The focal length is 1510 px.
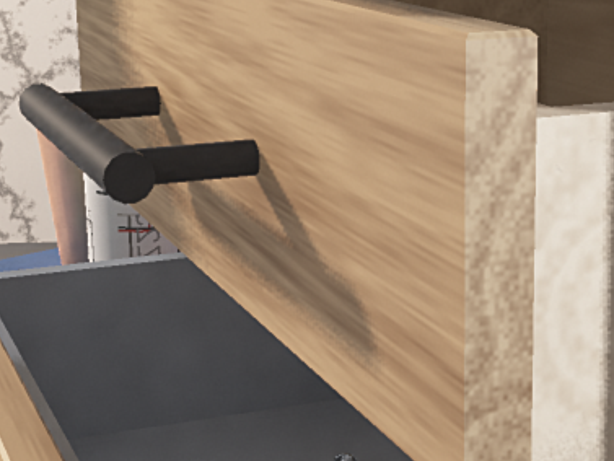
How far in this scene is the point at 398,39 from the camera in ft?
0.807

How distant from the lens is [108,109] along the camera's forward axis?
0.400 meters

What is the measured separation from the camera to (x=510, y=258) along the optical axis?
23.3 centimetres

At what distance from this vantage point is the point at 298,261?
30.7cm

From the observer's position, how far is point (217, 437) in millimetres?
523

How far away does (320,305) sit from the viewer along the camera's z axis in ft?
0.975

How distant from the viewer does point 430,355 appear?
9.71 inches

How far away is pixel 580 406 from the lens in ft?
0.806
